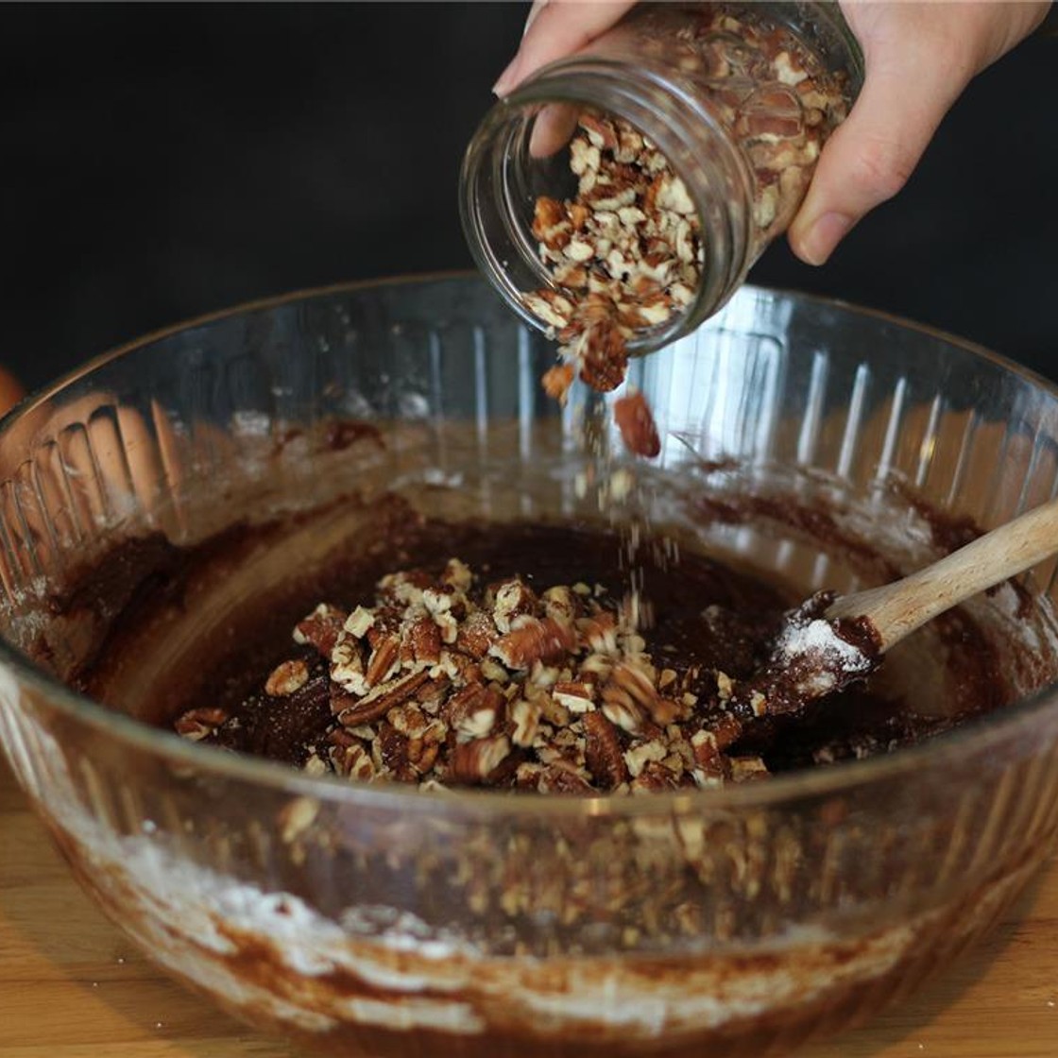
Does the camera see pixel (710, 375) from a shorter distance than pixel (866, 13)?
No.
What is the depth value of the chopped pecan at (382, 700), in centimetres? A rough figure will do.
The depth is 48 cm.
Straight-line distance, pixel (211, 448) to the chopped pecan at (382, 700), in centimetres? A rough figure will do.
approx 10 cm
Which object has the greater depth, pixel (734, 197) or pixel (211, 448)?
Pixel (211, 448) is the farther one.
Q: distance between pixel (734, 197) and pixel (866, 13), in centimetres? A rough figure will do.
Straight line: 6 cm.
